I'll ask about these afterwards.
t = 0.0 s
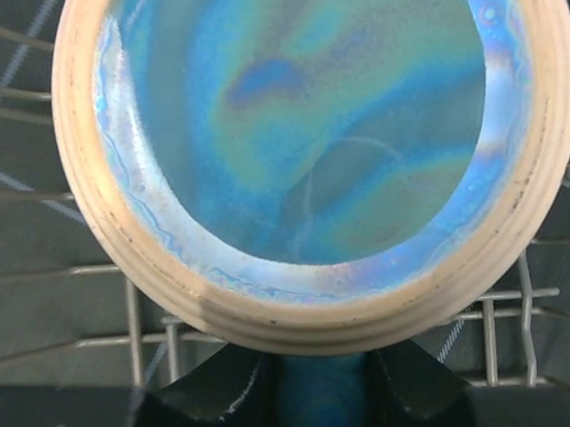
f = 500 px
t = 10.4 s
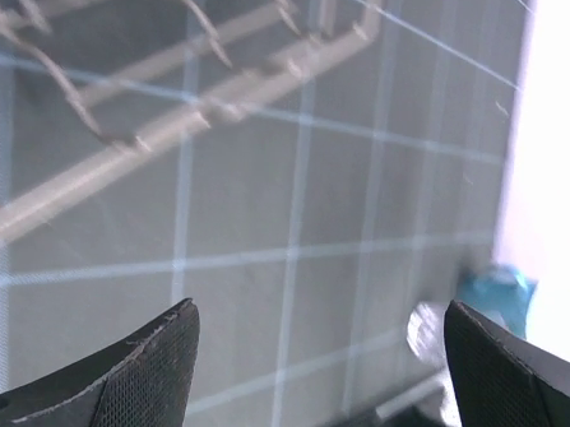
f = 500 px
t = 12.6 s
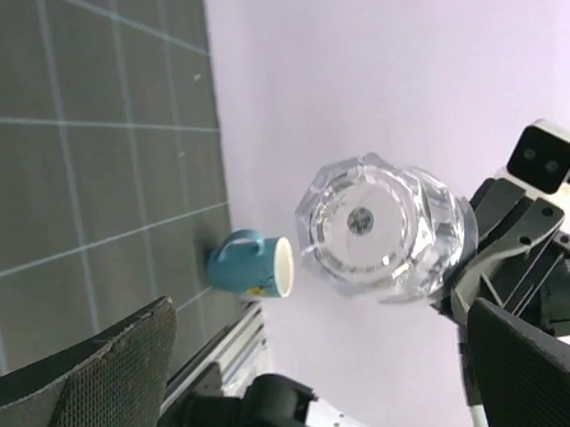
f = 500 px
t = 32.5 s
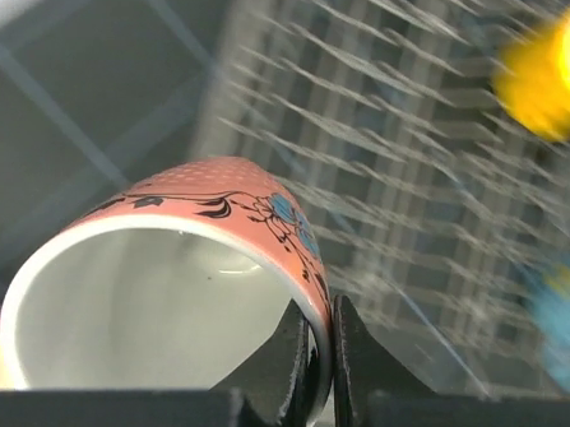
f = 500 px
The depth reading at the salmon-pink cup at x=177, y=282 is 181 millimetres.
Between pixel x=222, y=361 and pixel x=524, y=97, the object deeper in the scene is pixel x=524, y=97.
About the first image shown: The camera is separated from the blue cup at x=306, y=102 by 82 millimetres.
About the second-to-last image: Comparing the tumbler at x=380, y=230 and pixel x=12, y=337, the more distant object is pixel x=12, y=337.
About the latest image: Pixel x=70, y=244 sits 115 millimetres from the camera.
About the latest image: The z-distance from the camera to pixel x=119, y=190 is 374 millimetres.
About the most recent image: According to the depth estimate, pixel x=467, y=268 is 442 millimetres from the camera.
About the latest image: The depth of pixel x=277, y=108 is 399 millimetres.
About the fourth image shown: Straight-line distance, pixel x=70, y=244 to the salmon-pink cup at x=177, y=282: 69 millimetres.
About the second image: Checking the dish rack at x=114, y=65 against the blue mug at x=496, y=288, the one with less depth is the dish rack.
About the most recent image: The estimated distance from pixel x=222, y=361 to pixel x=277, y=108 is 263 millimetres.
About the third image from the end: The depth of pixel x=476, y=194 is 666 millimetres.
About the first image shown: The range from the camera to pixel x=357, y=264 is 80 millimetres.
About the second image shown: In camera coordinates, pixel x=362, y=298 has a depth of 503 millimetres.
